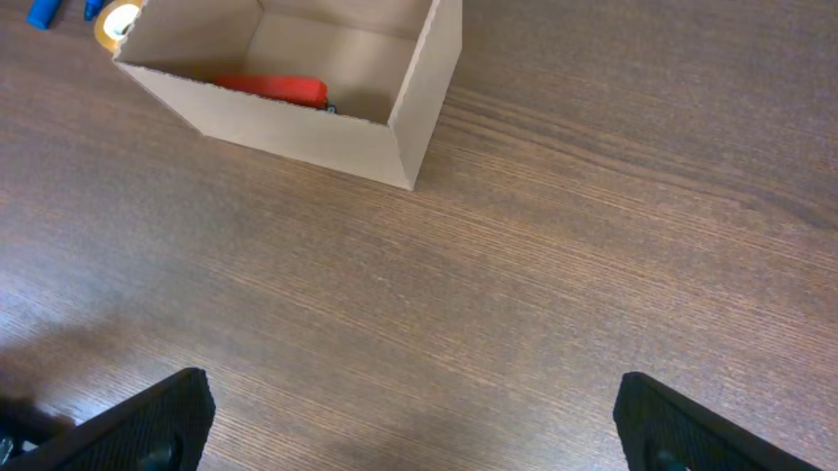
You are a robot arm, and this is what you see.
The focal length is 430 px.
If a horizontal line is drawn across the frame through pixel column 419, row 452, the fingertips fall above it.
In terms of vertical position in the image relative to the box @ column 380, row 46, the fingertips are further down.
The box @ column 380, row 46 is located 33.9 centimeters from the end effector's fingertips.
